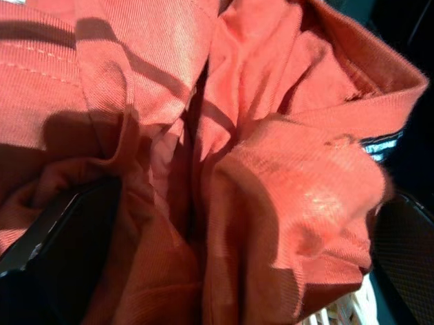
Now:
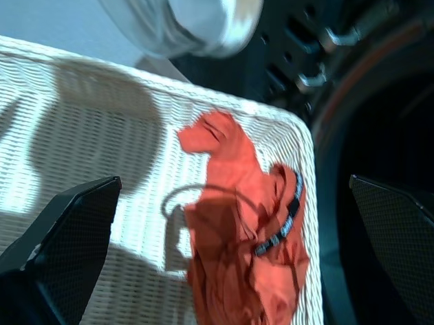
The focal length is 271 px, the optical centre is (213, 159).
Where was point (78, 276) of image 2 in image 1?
on the gripper
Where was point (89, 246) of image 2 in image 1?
on the gripper
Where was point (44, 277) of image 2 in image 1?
on the gripper
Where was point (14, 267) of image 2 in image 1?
on the gripper
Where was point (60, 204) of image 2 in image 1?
on the gripper
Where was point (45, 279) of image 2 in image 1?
on the gripper
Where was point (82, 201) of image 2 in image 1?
on the gripper
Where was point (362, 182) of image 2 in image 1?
on the gripper
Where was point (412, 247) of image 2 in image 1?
on the gripper
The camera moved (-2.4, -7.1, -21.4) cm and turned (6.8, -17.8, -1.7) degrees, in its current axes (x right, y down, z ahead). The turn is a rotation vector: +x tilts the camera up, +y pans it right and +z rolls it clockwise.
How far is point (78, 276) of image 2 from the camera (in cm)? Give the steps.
In image 1: it moves with the camera, so can't triangulate
Depth by eye ≈ 7.5 cm
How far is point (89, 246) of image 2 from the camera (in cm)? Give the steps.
In image 1: it moves with the camera, so can't triangulate
Depth by eye ≈ 8.2 cm
